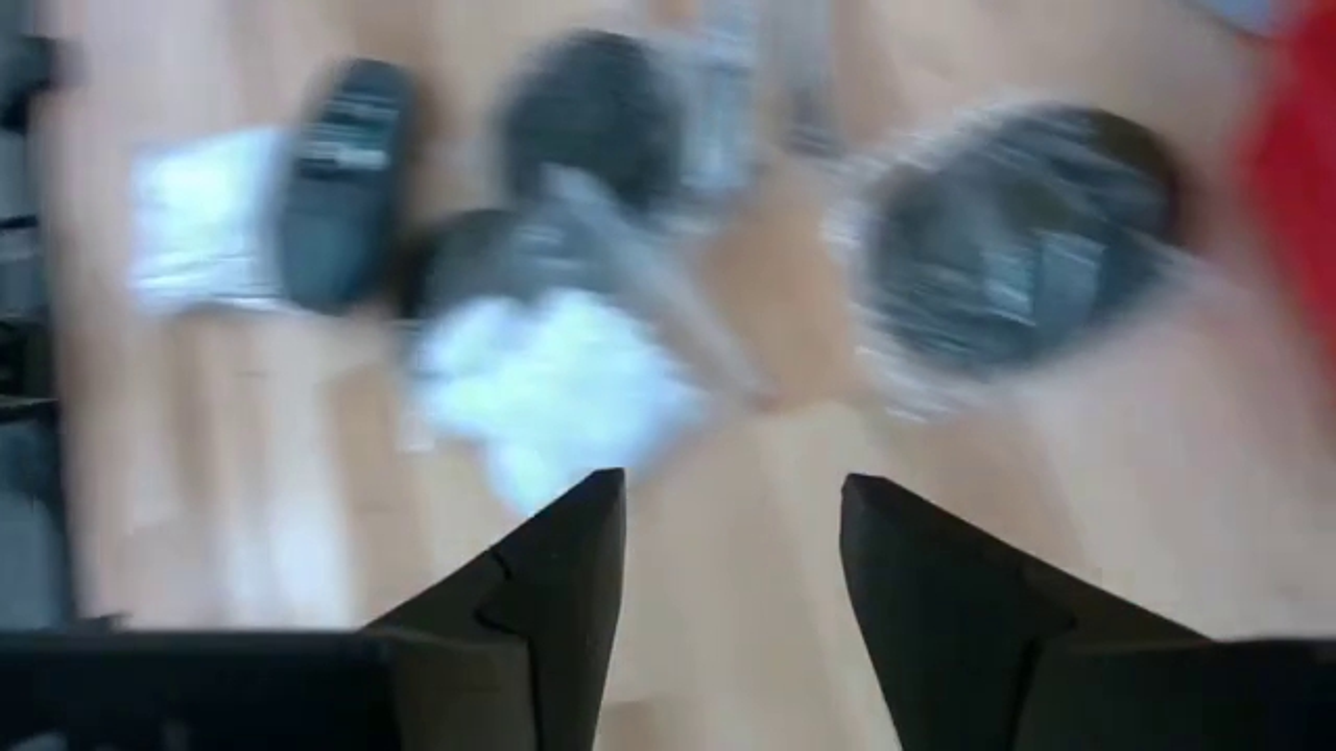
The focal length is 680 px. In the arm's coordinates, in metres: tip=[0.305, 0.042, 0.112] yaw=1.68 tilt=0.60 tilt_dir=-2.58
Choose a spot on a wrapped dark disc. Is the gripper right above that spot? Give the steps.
Wrapped dark disc: at (1023, 232)
Going straight down, the gripper lands at: (807, 498)
Offset right in the image ≈ 0.069 m
Offset up in the image ≈ 0.081 m
Image right, in the arm's axes = (cos(yaw), sin(yaw)) = (cos(1.68), sin(1.68)) = (-0.109, 0.994)
Image up, in the arm's axes = (-sin(yaw), cos(yaw)) = (-0.994, -0.109)
Move = offset right × image right + offset up × image up = 0.069 × (-0.109, 0.994) + 0.081 × (-0.994, -0.109) = (-0.088, 0.060) m
Target = tip + move = (0.305, 0.042) + (-0.088, 0.060) = (0.217, 0.102) m
Distance to move = √((-0.088)² + 0.060²) = 0.107 m
Lined up (within 0.02 m)? 0.107 ≥ 0.02, so no
